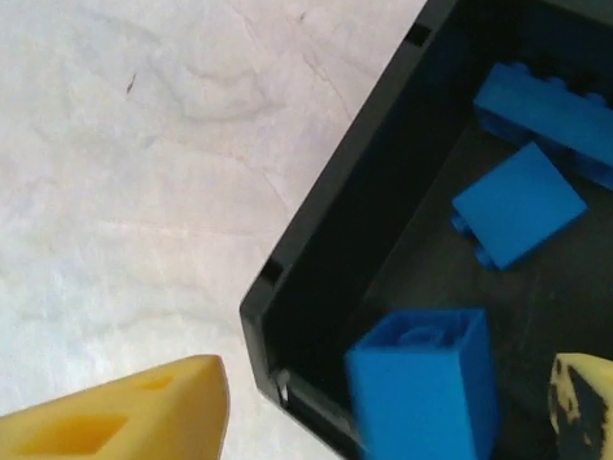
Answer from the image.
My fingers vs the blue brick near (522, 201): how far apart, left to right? Maybe 2.0 in right.
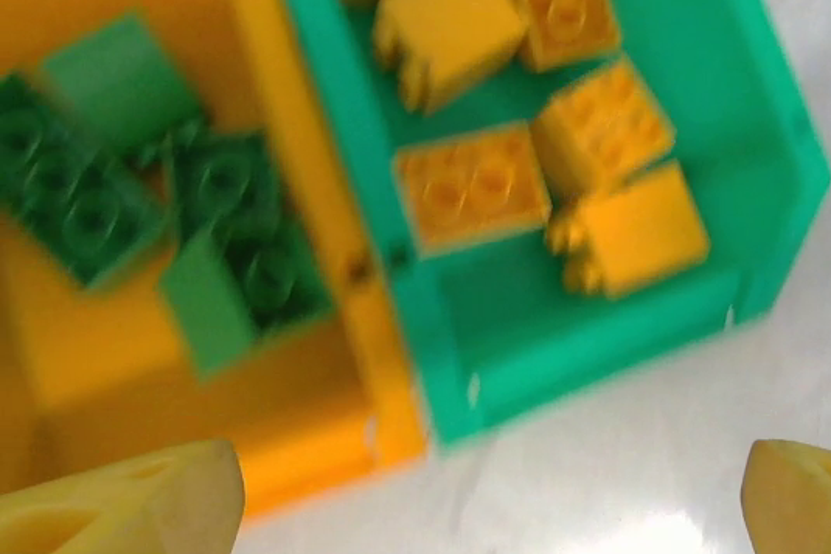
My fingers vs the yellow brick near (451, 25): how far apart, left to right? Maybe 0.5 in left.
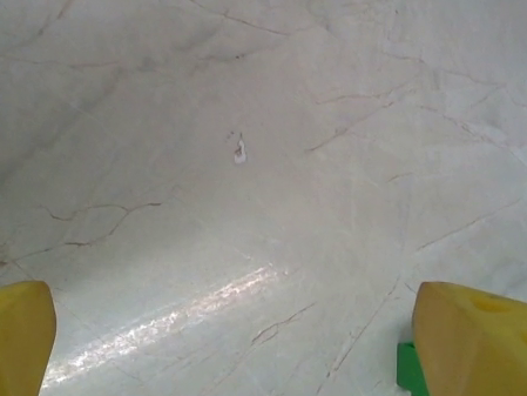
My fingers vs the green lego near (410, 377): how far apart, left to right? Maybe 3.2 in right.
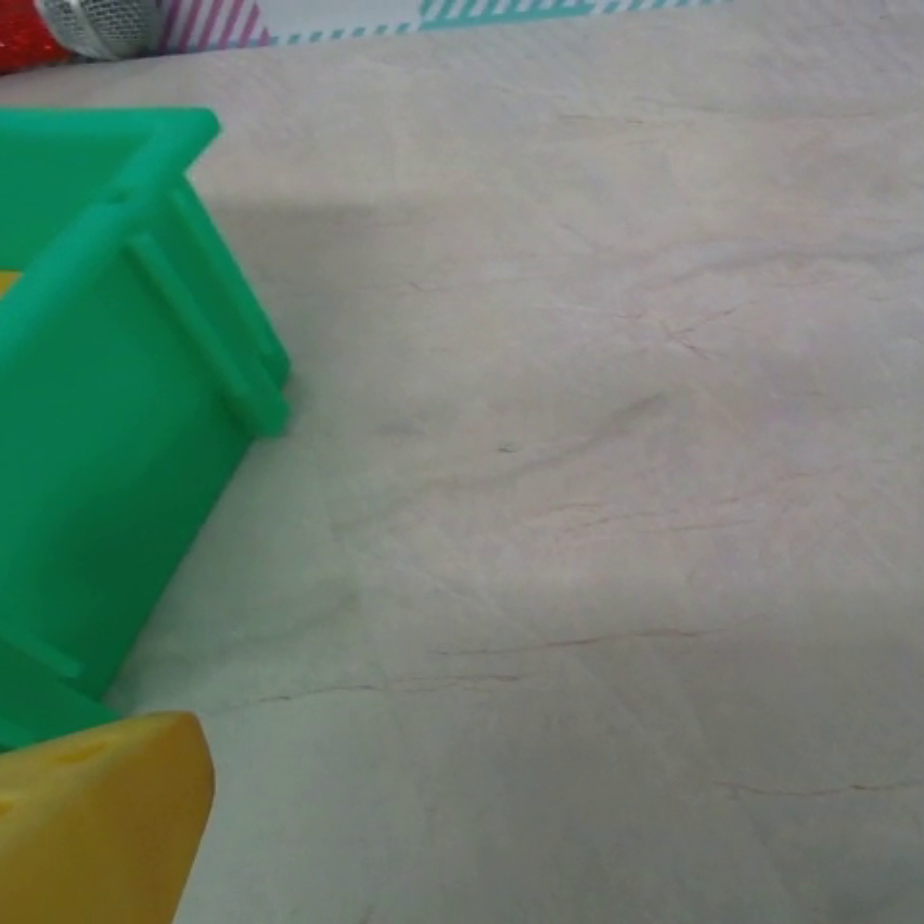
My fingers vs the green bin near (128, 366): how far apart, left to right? Maybe 3.8 in left.
